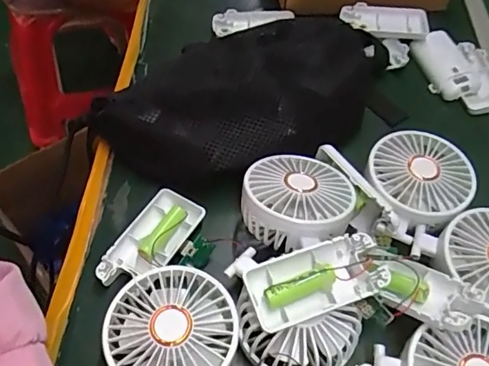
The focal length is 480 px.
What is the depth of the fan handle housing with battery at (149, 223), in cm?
38.9
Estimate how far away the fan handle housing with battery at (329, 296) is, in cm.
33.1
